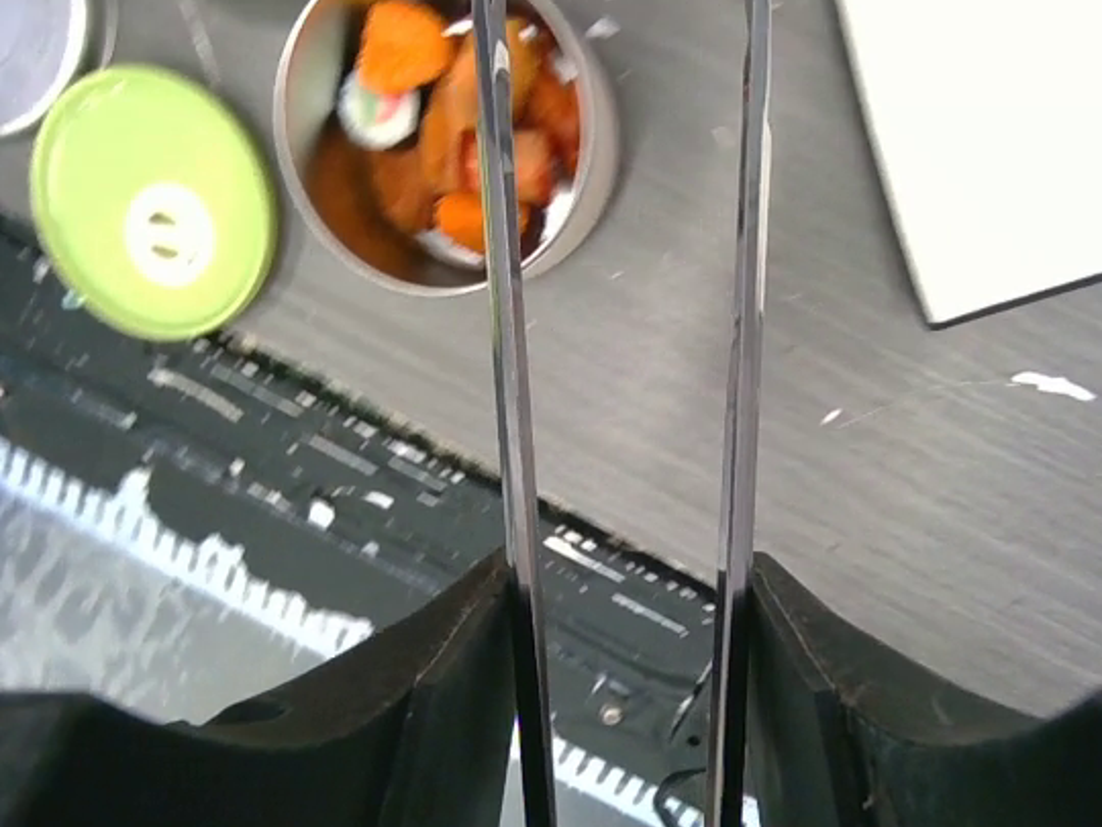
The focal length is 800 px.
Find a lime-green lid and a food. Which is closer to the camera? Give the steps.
Lime-green lid: pixel (152, 186), depth ≈ 35.4 cm
Food: pixel (405, 52), depth ≈ 28.4 cm
Comparison: 28.4 < 35.4
Closer to the camera: food
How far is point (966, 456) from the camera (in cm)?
34.5
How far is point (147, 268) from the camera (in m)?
0.364
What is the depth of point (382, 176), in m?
0.330
